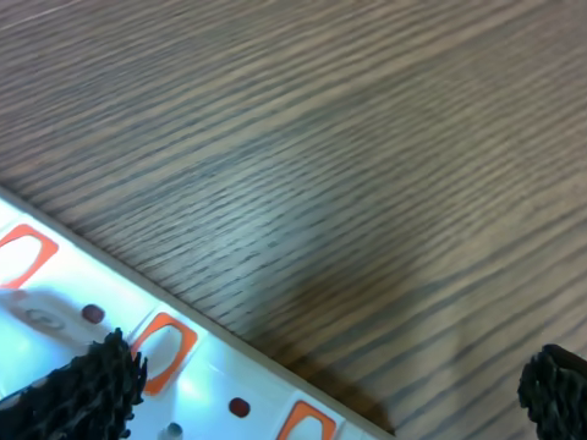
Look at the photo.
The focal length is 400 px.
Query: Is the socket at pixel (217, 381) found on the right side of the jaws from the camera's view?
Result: No
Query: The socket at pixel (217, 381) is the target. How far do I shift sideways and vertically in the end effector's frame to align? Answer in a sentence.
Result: In the end effector's frame, pointing the fingers straight at the socket at pixel (217, 381) calls for a shift of 3.9 cm left and 2.7 cm down.
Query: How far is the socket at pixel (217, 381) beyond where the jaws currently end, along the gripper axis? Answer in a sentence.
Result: The remaining forward travel before the fingers are even with the socket at pixel (217, 381) is 1.9 cm.
